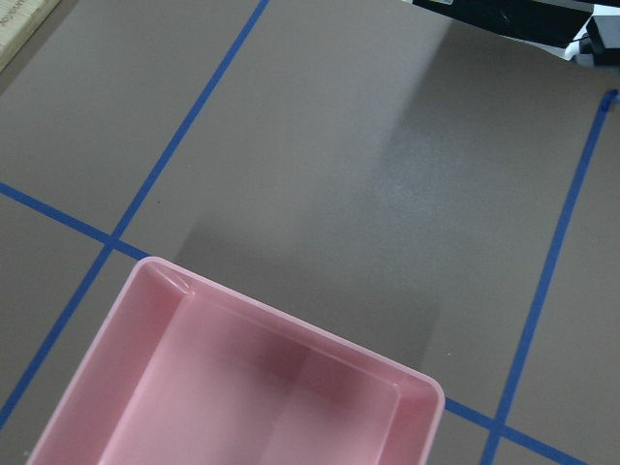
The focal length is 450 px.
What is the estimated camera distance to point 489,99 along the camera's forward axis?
1.616 ft

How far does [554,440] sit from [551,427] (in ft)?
0.03

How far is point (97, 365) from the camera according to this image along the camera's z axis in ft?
1.10

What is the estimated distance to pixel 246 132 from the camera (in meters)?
0.49

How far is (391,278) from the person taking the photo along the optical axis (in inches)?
17.19

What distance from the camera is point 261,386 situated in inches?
16.04

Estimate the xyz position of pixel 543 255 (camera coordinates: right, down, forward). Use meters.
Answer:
(0.229, 0.024, 0.441)

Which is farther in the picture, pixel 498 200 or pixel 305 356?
pixel 498 200

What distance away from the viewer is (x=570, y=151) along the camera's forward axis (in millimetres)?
473

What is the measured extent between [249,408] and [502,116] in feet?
1.30

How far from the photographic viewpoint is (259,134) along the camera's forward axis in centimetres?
48.5

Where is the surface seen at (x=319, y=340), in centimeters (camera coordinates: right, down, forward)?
(0.6, 8.8, 35.8)

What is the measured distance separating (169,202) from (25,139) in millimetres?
181

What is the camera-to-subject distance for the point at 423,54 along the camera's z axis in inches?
20.13

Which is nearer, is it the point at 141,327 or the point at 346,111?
the point at 141,327

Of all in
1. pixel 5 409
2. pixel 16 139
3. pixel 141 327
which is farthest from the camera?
pixel 16 139

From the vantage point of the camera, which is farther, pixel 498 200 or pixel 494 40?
pixel 494 40

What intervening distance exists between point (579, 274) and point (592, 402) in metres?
0.12

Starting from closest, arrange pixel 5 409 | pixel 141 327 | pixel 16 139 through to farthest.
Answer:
pixel 141 327, pixel 5 409, pixel 16 139

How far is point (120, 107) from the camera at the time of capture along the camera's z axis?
498 mm

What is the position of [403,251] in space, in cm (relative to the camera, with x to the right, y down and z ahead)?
(9.1, 2.0, 44.4)

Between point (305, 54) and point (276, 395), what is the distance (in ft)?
1.21

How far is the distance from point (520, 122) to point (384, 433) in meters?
0.35
